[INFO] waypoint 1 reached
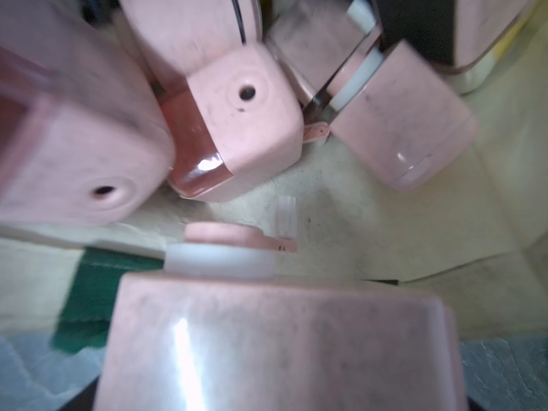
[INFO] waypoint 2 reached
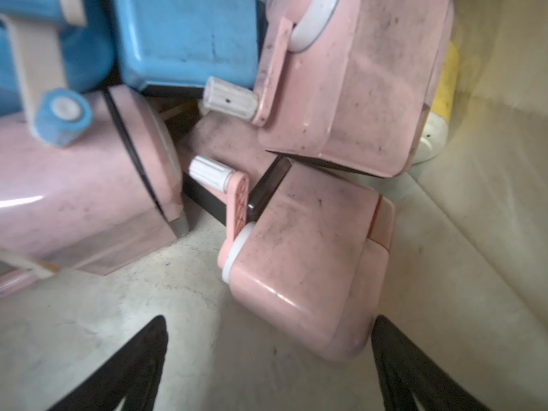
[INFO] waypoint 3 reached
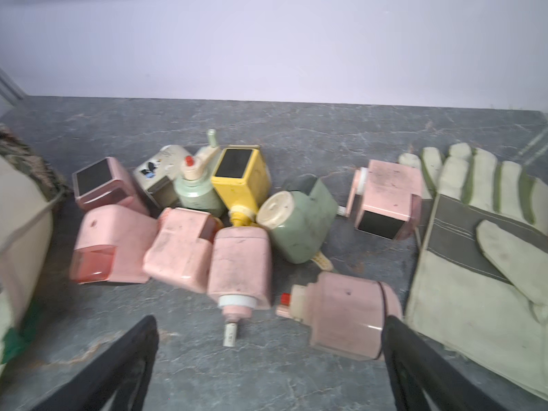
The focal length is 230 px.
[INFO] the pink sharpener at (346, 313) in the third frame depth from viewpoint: 18.1 cm
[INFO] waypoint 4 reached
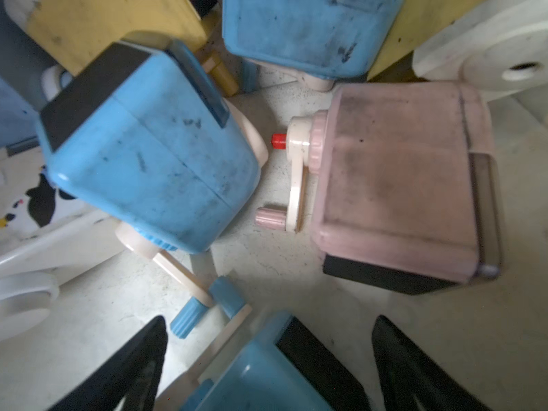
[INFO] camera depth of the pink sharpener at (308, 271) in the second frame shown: 9.7 cm
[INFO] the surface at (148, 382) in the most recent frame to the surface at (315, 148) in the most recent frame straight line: 10.7 cm
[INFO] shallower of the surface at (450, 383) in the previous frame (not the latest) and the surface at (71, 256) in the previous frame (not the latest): the surface at (450, 383) in the previous frame (not the latest)
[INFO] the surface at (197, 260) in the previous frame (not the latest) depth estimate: 24.2 cm
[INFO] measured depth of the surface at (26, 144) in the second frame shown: 6.8 cm
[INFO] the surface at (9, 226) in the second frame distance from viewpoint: 6.8 cm
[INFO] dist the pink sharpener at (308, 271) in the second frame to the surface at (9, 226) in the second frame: 10.2 cm
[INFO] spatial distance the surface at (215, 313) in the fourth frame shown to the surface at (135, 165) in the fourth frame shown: 8.2 cm
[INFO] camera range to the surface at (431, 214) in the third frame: 29.4 cm
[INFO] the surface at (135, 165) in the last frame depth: 7.2 cm
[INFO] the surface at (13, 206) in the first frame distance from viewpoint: 7.0 cm
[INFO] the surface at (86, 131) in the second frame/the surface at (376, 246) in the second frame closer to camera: the surface at (86, 131) in the second frame
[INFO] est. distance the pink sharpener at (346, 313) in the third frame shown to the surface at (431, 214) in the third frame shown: 19.1 cm
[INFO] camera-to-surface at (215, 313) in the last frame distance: 12.0 cm
